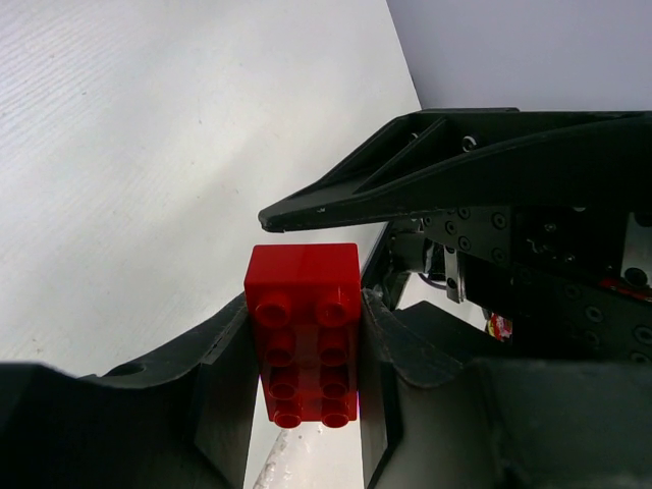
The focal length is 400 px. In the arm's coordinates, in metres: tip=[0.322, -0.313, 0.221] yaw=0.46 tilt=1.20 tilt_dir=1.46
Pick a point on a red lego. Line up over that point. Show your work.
Red lego: pixel (302, 287)
Where the gripper would land: (80, 277)
Gap right in the picture ≈ -0.034 m, ignoring height (the point only appears right of the landing spot because of the viewpoint)
Gap up in the picture ≈ 0.007 m, ignoring height (the point only appears below the landing spot because of the viewpoint)
Picture right, in the arm's axes = (cos(yaw), sin(yaw)) = (cos(0.46), sin(0.46)) = (0.896, 0.444)
Picture up, in the arm's axes = (-sin(yaw), cos(yaw)) = (-0.444, 0.896)
Move = gap right × picture right + gap up × picture up = -0.034 × (0.896, 0.444) + 0.007 × (-0.444, 0.896) = (-0.034, -0.009) m
Goal = tip + move = (0.322, -0.313) + (-0.034, -0.009) = (0.288, -0.322) m
Length of the move = √((-0.034)² + (-0.009)²) = 0.035 m
Lined up before the move (within 0.02 m)? 0.035 ≥ 0.02, so no
